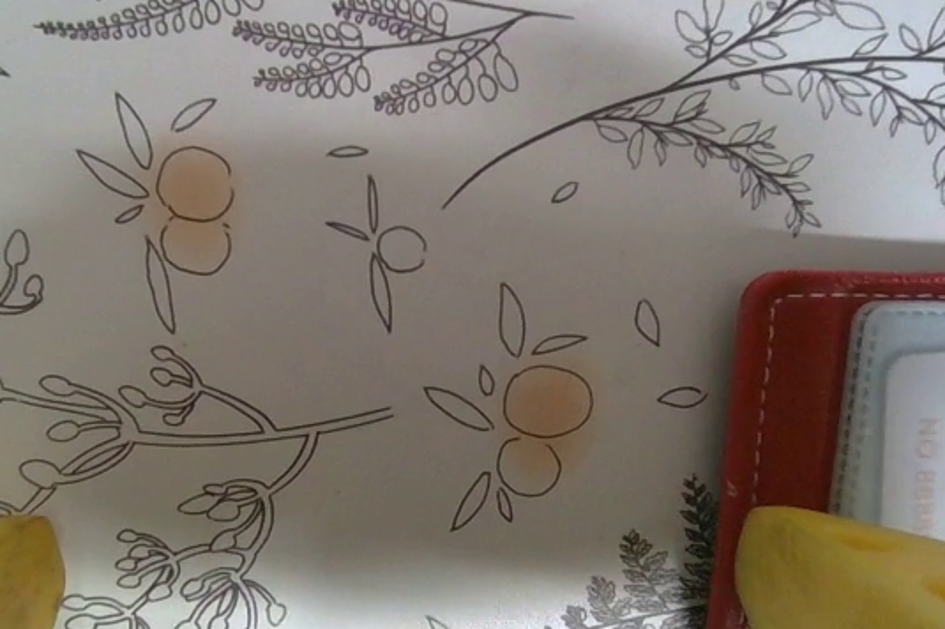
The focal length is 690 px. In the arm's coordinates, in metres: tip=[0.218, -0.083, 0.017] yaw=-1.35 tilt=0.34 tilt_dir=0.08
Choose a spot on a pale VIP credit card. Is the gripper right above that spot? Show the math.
Pale VIP credit card: pixel (914, 488)
Spot straight below the gripper: (398, 519)
Gap right in the image ≈ 0.074 m
Gap up in the image ≈ 0.004 m
Image right, in the arm's axes = (cos(yaw), sin(yaw)) = (cos(-1.35), sin(-1.35)) = (0.219, -0.976)
Image up, in the arm's axes = (-sin(yaw), cos(yaw)) = (0.976, 0.219)
Move = gap right * image right + gap up * image up = 0.074 * (0.219, -0.976) + 0.004 * (0.976, 0.219) = (0.020, -0.071) m
Target = tip + move = (0.218, -0.083) + (0.020, -0.071) = (0.238, -0.154) m
Length of the move = sqrt(0.020^2 + (-0.071)^2) = 0.074 m
Lined up (within 0.02 m)? 0.074 >= 0.02, so no
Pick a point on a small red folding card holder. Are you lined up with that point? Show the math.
Small red folding card holder: pixel (795, 315)
Spot straight below the gripper: (398, 519)
Gap right in the image ≈ 0.056 m
Gap up in the image ≈ 0.029 m
Image right, in the arm's axes = (cos(yaw), sin(yaw)) = (cos(-1.35), sin(-1.35)) = (0.219, -0.976)
Image up, in the arm's axes = (-sin(yaw), cos(yaw)) = (0.976, 0.219)
Move = gap right * image right + gap up * image up = 0.056 * (0.219, -0.976) + 0.029 * (0.976, 0.219) = (0.041, -0.048) m
Target = tip + move = (0.218, -0.083) + (0.041, -0.048) = (0.259, -0.131) m
Length of the move = sqrt(0.041^2 + (-0.048)^2) = 0.063 m
Lined up (within 0.02 m)? 0.063 >= 0.02, so no
